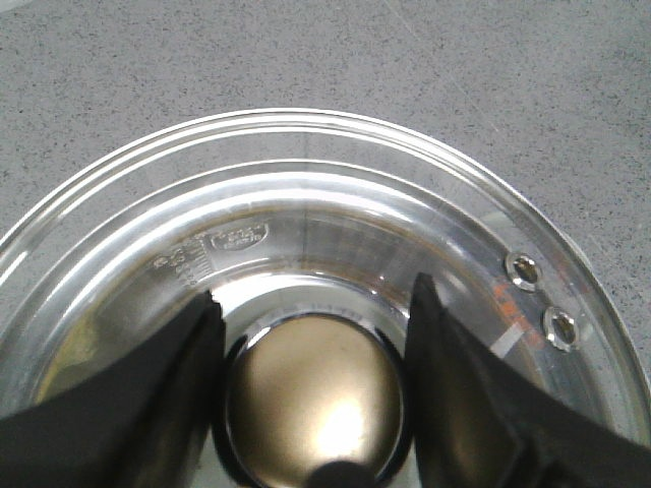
the lid knob at (313, 402) ↔ pixel (432, 114) distance:
14.4 in
the lid knob at (313, 402) camera distance:
3.9 in
farther from lens, pixel (525, 328) or pixel (432, 114):
pixel (432, 114)
closer to camera (pixel (131, 58) vs pixel (618, 400)):
pixel (618, 400)
line length pixel (525, 328) to pixel (381, 67):
13.0 in
pixel (470, 113) range from camera:
17.0 in
distance from pixel (470, 113) to pixel (131, 58):
11.6 in
pixel (381, 67) distance from viewpoint:
17.7 in
